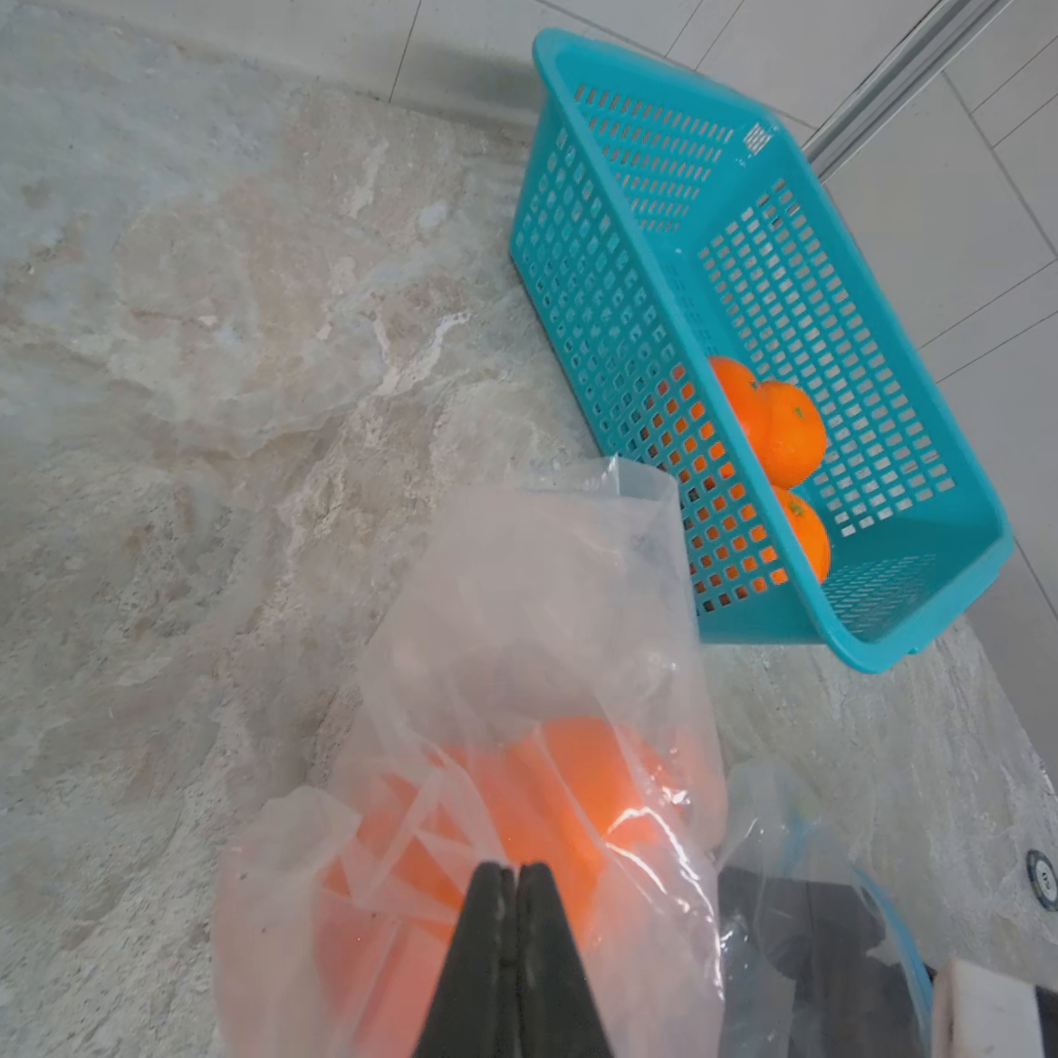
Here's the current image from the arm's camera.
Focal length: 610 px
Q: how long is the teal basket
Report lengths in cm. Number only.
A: 34.9
